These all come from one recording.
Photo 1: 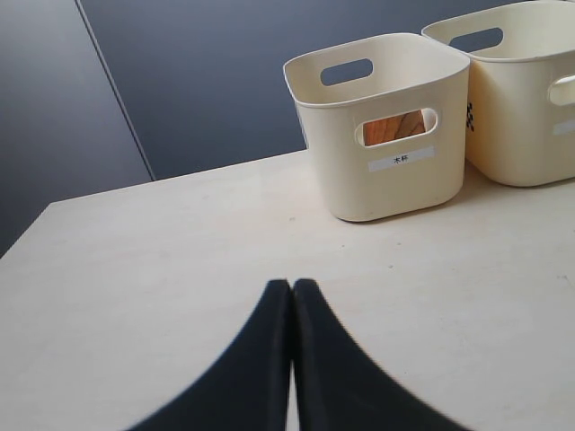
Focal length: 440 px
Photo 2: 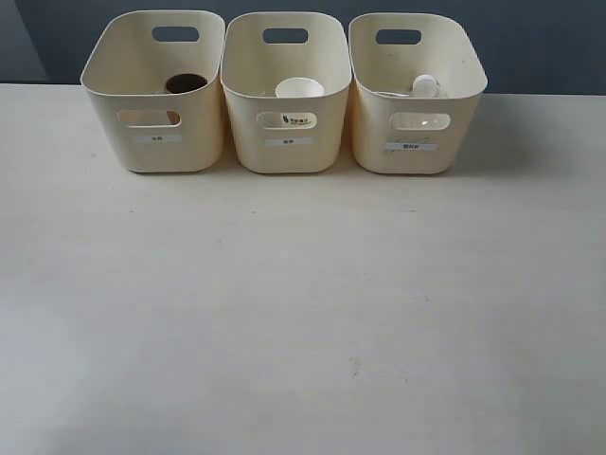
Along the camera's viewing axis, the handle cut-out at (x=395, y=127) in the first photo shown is 22.5 inches out.
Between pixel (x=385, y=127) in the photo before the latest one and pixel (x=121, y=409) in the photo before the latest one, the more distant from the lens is pixel (x=385, y=127) in the photo before the latest one.
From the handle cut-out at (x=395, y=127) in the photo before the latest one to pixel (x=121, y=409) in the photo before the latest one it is 17.0 inches.
